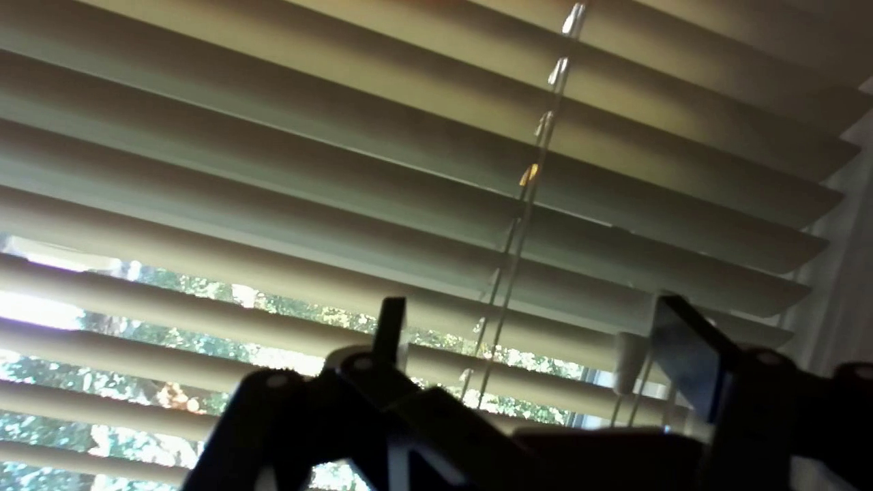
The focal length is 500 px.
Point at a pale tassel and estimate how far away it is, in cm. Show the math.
Position in the image: (629, 362)
Endpoints: (629, 394), (632, 333)
Apparent size = sqrt((632 - 629)**2 + (394 - 333)**2) = 61 px
True size ~ 2.6 cm
Depth = focal length * true size / apparent size = 500 * 2.6 / 61 = 21.3 cm
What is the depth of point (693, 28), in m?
0.192
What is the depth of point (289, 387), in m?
0.107
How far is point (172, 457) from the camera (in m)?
0.178
